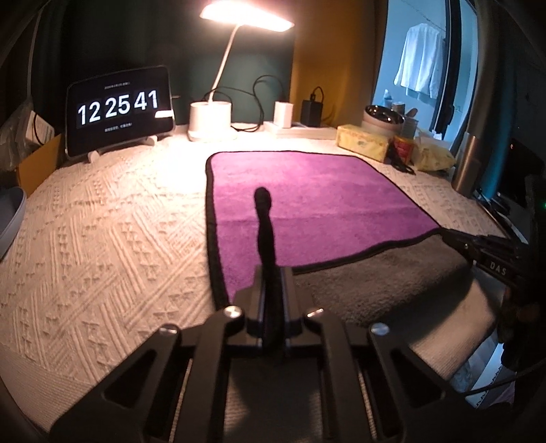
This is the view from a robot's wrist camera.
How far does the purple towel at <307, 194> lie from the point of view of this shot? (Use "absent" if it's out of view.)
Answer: 24.7 centimeters
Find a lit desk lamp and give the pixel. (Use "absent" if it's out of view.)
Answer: <212, 119>
